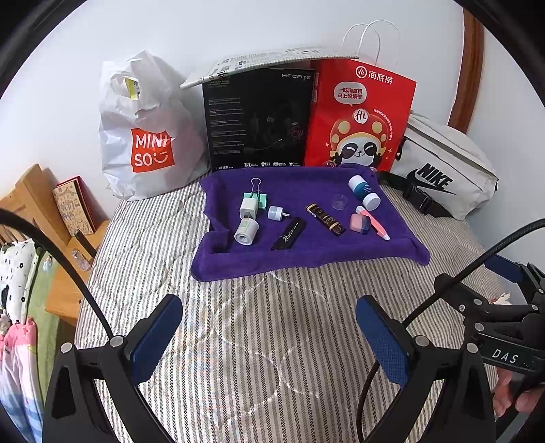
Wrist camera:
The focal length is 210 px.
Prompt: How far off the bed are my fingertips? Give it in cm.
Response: 13.6cm

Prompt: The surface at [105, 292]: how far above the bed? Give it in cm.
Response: 0.0cm

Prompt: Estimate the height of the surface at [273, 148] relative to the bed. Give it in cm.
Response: 6.3cm

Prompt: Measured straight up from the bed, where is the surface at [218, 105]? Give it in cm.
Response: 16.5cm

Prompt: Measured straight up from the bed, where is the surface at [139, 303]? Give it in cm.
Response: 0.0cm

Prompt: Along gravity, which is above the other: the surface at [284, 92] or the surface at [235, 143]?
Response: the surface at [284, 92]

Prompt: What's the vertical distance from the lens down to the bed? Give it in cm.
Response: 25.7cm

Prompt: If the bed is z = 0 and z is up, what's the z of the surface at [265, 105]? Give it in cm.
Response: 15.9cm

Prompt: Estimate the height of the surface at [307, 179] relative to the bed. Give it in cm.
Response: 1.8cm

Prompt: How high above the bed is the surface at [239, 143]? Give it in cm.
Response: 7.6cm

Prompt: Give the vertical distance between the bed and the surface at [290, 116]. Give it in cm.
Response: 13.6cm

